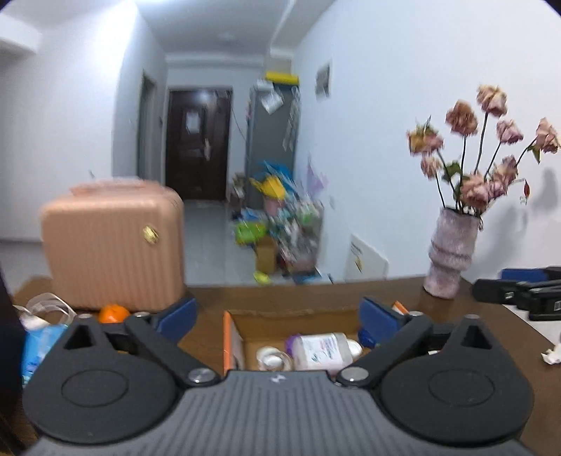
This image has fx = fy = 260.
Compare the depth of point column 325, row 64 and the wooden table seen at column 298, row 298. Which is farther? point column 325, row 64
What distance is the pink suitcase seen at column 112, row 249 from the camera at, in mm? 404 millimeters
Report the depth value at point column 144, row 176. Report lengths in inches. 135.7 inches
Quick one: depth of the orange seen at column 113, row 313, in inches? 15.1 inches
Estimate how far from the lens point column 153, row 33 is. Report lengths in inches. 96.7 inches
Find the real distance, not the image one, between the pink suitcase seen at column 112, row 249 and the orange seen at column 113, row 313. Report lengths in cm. 11.5 centimeters
